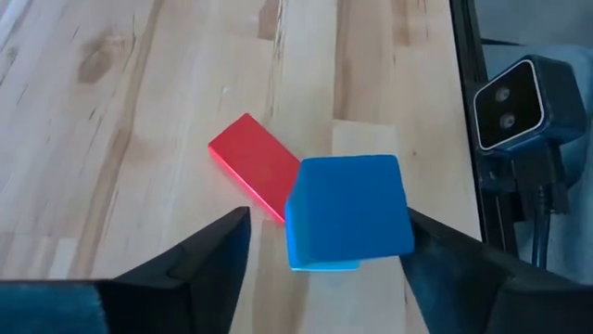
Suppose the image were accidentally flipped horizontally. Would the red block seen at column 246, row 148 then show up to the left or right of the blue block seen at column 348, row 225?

right

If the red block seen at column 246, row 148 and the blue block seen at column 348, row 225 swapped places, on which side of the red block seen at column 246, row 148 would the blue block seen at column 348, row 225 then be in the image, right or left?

left

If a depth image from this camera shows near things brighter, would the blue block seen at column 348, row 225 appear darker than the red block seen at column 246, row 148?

no

